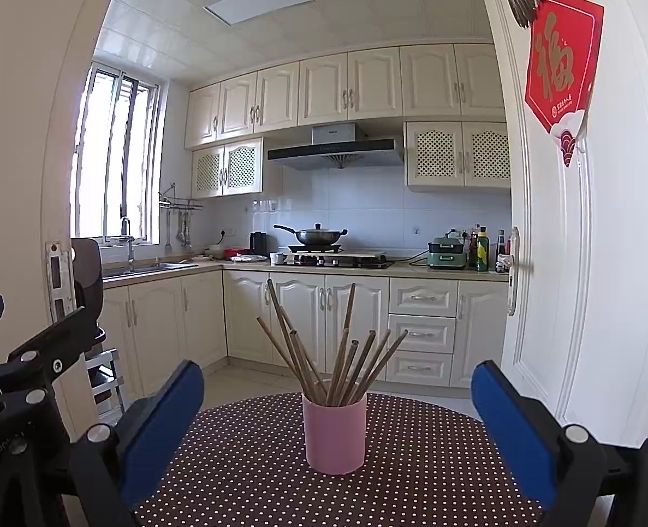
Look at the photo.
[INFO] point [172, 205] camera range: 2.52 m
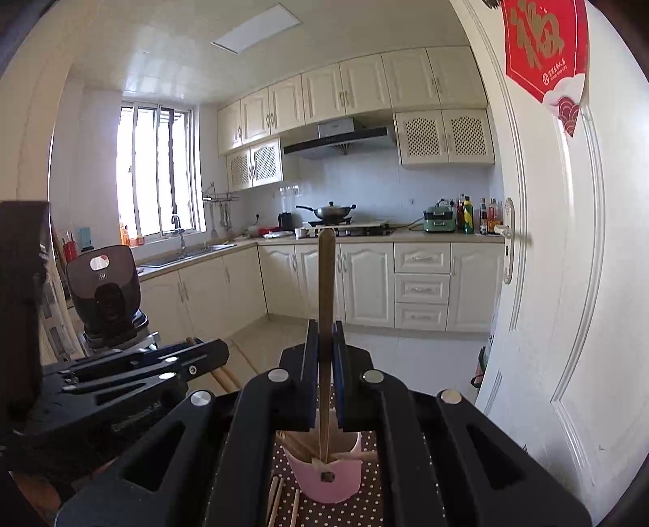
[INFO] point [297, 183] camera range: 2.43 m
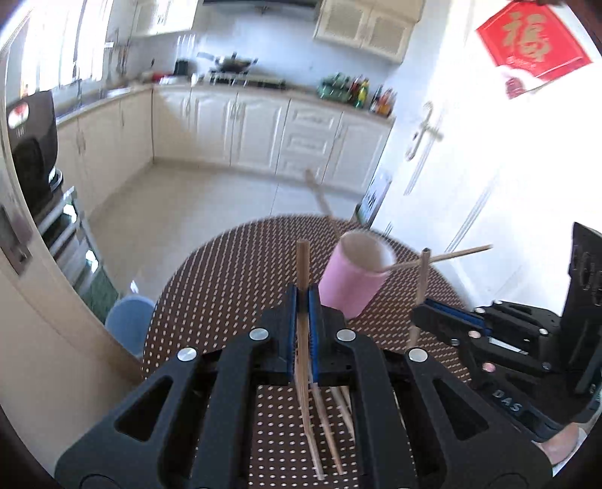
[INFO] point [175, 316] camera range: 0.27 m
